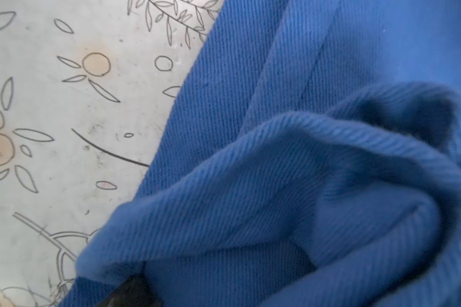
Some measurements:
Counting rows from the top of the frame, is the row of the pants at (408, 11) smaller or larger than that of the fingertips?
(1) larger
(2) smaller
2
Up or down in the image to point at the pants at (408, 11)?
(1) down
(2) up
2
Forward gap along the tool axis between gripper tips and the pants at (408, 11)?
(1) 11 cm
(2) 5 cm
2
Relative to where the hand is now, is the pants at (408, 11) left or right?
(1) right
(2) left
1
